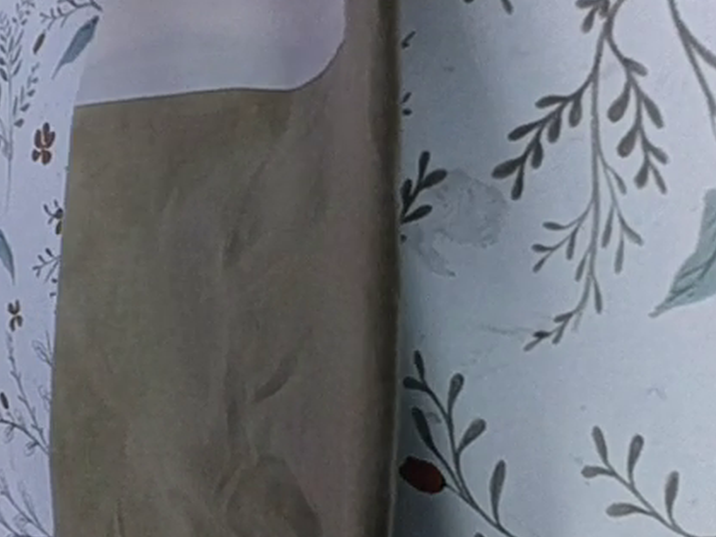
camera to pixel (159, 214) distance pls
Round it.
16 centimetres
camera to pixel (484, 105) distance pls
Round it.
12 centimetres
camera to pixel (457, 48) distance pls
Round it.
13 centimetres
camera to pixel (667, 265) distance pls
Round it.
11 centimetres
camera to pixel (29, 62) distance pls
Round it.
21 centimetres
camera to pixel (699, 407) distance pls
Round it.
10 centimetres
